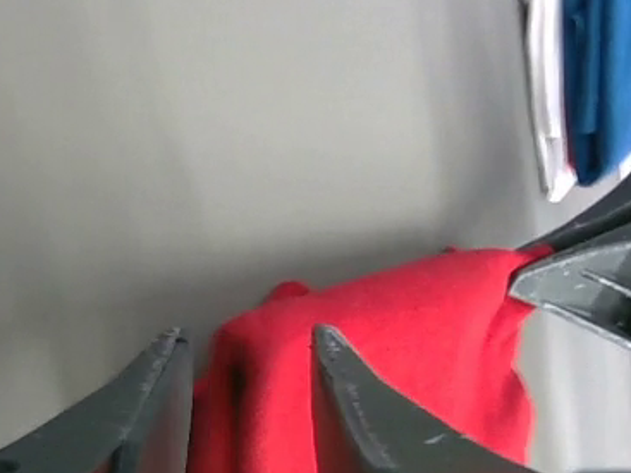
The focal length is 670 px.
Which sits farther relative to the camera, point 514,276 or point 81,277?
point 514,276

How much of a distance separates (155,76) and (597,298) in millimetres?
249

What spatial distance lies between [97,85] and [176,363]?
8.0 cm

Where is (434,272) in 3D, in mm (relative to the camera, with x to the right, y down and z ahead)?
(45, 14, 264)

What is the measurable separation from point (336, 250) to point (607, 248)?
144 millimetres

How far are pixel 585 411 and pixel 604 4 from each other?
34.1cm

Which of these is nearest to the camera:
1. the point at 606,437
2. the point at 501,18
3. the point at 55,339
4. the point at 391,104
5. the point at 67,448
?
the point at 67,448

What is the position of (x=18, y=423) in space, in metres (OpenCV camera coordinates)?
(-0.068, 0.043, 0.146)

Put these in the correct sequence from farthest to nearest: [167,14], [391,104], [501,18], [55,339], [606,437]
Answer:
[606,437] > [501,18] > [391,104] > [167,14] > [55,339]

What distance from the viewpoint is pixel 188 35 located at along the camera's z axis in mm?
195

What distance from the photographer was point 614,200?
0.35 meters

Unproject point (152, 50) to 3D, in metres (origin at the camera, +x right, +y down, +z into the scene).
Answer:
(-0.045, -0.051, 0.183)

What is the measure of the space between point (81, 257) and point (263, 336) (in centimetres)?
5.1

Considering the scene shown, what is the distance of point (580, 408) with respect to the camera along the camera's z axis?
58.2 centimetres

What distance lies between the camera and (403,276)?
24.9 cm

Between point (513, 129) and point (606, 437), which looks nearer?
point (513, 129)

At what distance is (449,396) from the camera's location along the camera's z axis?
10.42 inches

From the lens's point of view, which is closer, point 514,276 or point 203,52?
point 203,52

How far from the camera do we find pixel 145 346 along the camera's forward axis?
179 mm

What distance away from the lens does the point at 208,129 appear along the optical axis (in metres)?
0.20

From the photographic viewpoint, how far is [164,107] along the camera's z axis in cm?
18.6

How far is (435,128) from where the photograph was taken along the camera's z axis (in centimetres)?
34.0
